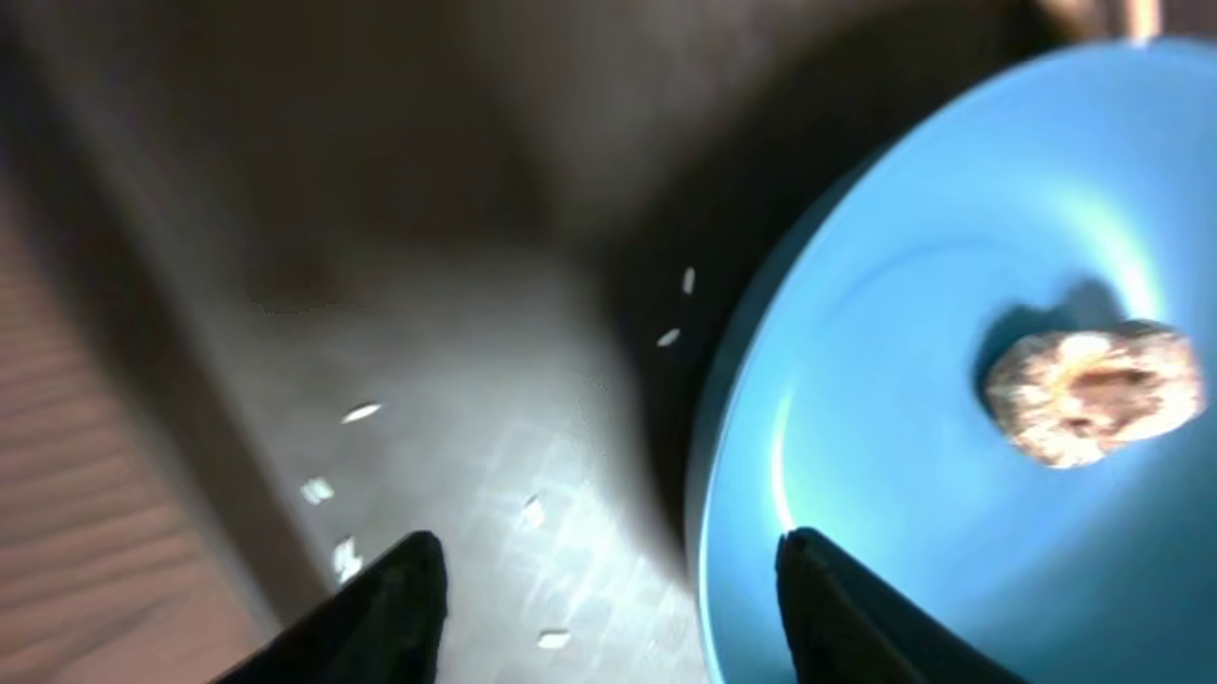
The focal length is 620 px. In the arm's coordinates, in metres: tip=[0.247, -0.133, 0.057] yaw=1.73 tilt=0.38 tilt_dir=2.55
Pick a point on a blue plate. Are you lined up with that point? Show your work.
Blue plate: at (1023, 225)
Where the gripper would land: (544, 435)
Error right in the picture: about 0.134 m
Error up in the picture: about 0.052 m
Picture right, in the arm's axes = (cos(yaw), sin(yaw)) = (cos(1.73), sin(1.73)) = (-0.159, 0.987)
Picture up, in the arm's axes = (-sin(yaw), cos(yaw)) = (-0.987, -0.159)
Move = error right * picture right + error up * picture up = 0.134 * (-0.159, 0.987) + 0.052 * (-0.987, -0.159) = (-0.073, 0.124) m
New position = tip + move = (0.247, -0.133) + (-0.073, 0.124) = (0.174, -0.009) m
Distance to move = sqrt((-0.073)^2 + 0.124^2) = 0.144 m
Lined up (within 0.02 m)? 0.144 >= 0.02, so no
